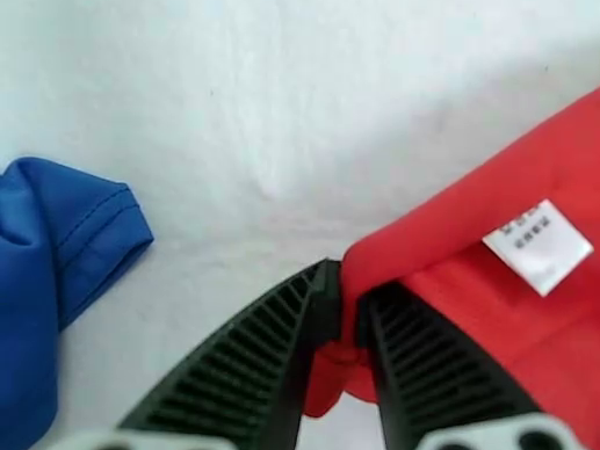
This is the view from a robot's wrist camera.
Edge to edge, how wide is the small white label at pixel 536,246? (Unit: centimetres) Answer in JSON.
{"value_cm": 1.9}
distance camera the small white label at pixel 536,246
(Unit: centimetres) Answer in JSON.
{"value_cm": 12.8}
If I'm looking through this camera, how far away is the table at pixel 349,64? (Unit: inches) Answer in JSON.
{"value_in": 5.9}
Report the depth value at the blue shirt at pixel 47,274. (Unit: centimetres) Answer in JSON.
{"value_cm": 14.4}
